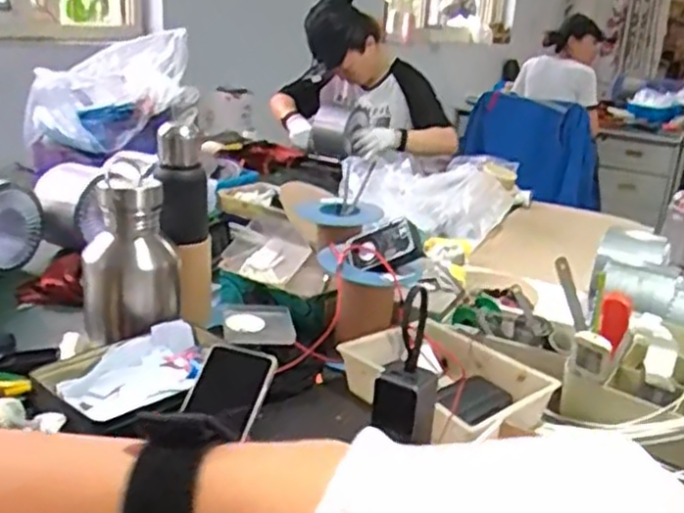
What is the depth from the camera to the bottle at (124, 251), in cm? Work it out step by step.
Opposite edges: (124, 157), (133, 337)
True size parallel to the image plane ≈ 24.2 cm
Size in the image = √((133 − 124)² + (337 − 157)²) = 180 px
Focal length ≈ 710 px
Depth = focal length × true size / size in the image = 710 × 24.2 / 180 = 95.5 cm
